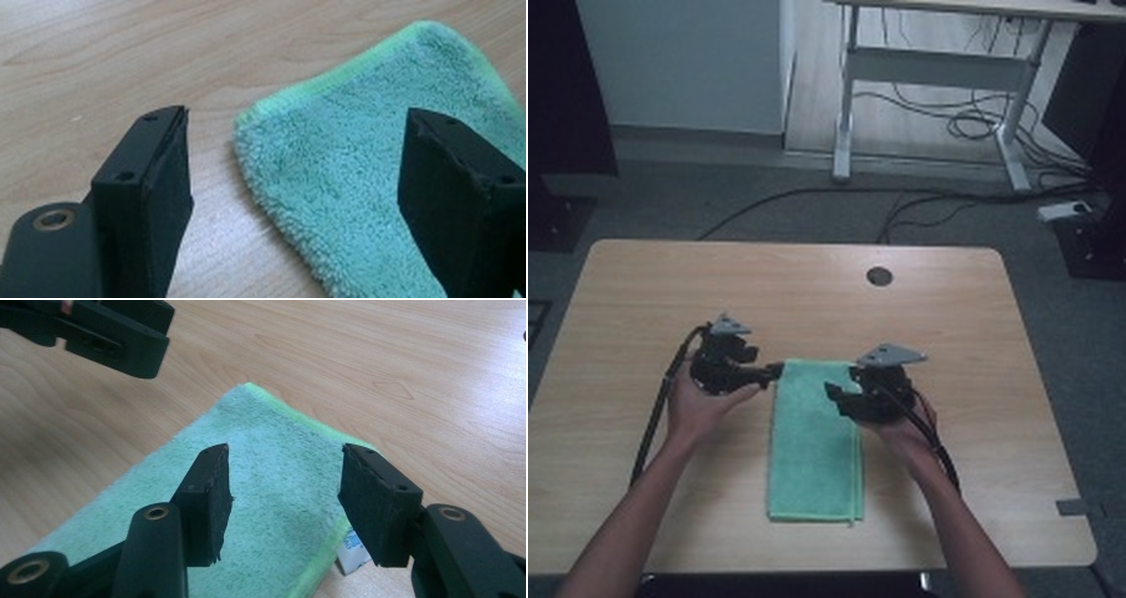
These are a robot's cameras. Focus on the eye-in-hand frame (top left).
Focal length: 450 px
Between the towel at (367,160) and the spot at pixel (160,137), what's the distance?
108 millimetres
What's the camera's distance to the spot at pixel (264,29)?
211 millimetres
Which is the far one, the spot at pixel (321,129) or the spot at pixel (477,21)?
The spot at pixel (477,21)
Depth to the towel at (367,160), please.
174 millimetres
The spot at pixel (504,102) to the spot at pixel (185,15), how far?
149 millimetres
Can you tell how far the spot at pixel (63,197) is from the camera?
153 millimetres
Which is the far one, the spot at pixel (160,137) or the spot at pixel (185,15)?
The spot at pixel (185,15)
